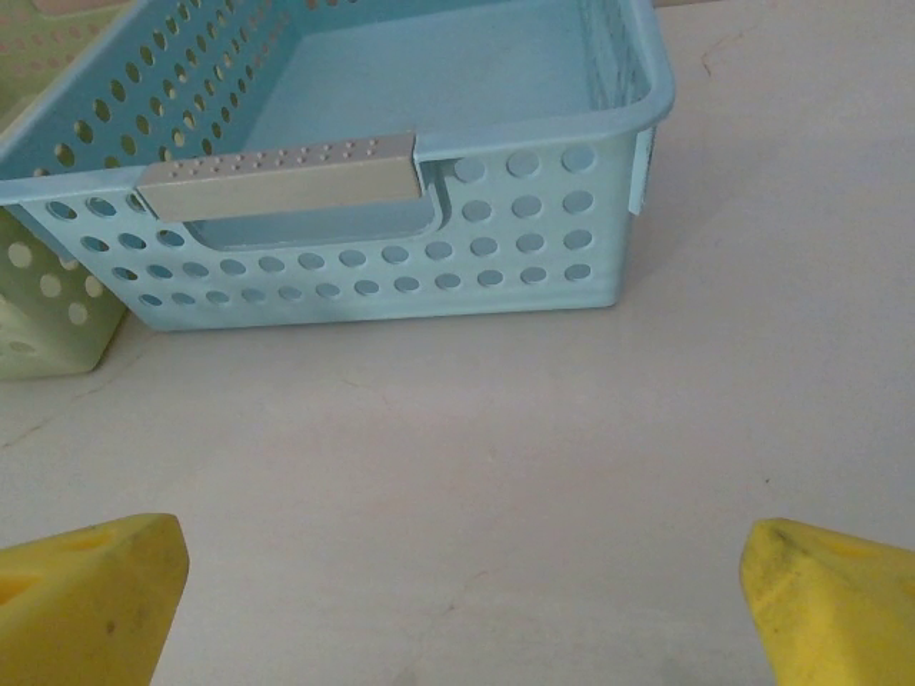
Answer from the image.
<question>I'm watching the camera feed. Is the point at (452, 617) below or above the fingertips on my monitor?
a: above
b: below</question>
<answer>b</answer>
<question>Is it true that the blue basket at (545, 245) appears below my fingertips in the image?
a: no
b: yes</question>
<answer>a</answer>
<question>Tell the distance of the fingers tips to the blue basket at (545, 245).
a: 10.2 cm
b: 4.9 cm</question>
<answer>a</answer>
